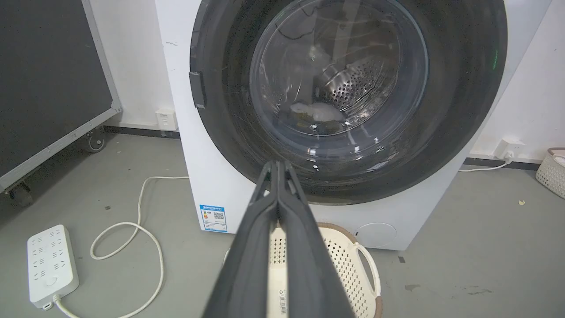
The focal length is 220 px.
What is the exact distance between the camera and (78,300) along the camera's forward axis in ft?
1.656

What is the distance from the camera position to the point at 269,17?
34.1 centimetres

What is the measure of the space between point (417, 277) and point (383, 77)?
564 mm

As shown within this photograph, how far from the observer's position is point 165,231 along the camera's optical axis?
2.233 feet

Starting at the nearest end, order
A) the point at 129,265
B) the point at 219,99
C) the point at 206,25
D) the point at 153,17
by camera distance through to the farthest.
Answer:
the point at 206,25 → the point at 219,99 → the point at 129,265 → the point at 153,17

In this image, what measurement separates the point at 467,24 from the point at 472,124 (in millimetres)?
154

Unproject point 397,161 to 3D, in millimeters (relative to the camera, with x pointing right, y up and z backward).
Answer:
(220, -5, -415)

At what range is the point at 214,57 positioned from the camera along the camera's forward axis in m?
0.352

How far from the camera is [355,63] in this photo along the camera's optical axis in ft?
1.272

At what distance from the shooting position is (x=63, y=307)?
0.483 metres

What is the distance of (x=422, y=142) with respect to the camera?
0.386 meters

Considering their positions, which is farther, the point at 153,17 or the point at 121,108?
the point at 121,108

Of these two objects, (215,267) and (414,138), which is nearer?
(414,138)

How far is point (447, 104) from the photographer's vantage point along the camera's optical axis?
13.55 inches

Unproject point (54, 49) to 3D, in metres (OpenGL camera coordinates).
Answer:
(-0.789, 0.380, -0.687)

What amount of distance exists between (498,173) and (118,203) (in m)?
1.674

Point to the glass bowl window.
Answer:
[337,75]

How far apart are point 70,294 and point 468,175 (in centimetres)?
151.4
